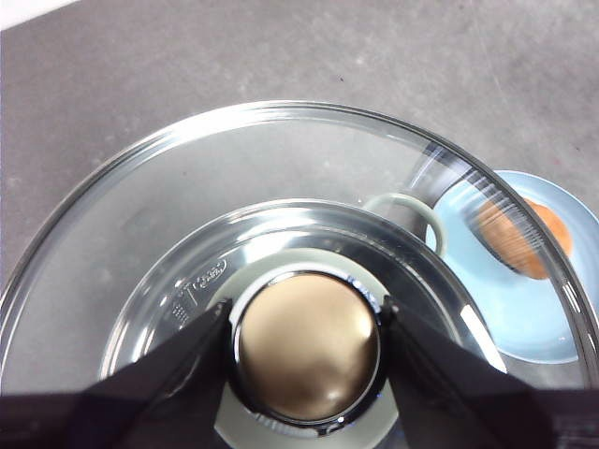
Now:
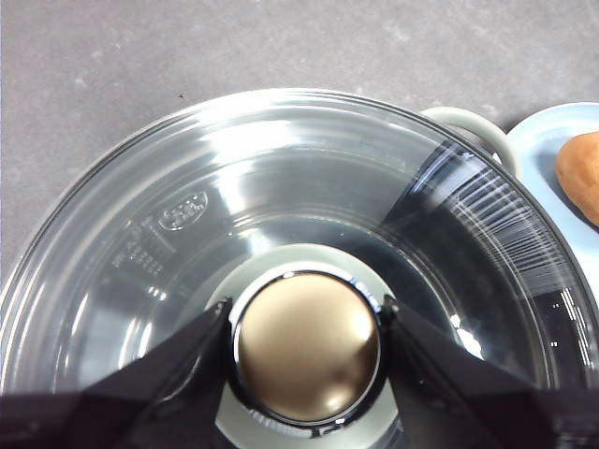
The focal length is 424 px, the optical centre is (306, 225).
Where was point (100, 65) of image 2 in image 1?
[113, 147]
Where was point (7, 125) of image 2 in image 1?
[35, 201]
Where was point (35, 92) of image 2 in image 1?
[58, 172]
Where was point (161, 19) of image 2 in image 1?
[162, 107]
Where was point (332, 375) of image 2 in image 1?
moved
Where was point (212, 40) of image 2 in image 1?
hidden
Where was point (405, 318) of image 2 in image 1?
on the gripper
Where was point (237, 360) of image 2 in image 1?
moved
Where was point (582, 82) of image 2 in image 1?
[497, 152]
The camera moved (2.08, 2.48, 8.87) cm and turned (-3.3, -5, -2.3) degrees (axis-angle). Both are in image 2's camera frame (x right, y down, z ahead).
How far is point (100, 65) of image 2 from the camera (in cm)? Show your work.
In image 1: (113, 147)
Lens distortion: small
Corrected for the turn = (113, 147) rotated by (3.3, 5, 2.3) degrees = (158, 118)
Shift in x = 158 - 100 = 58 px
Pixels from centre = 158 - 306 = -148 px
Depth = (focal length * move right - pixels from centre * move ahead) / shift = (424 * 2.08 - (-148) * 8.87) / 58 = (881.92 - (-1312.76)) / 58 = 2194.68 / 58 = 37.8 cm
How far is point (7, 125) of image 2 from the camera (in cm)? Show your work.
In image 1: (35, 201)
Lens distortion: small
Corrected for the turn = (35, 201) rotated by (3.3, 5, 2.3) degrees = (85, 169)
Shift in x = 85 - 7 = 78 px
Pixels from centre = 85 - 306 = -221 px
Depth = (focal length * move right - pixels from centre * move ahead) / shift = (424 * 2.08 - (-221) * 8.87) / 78 = (881.92 - (-1960.27)) / 78 = 2842.19 / 78 = 36.4 cm
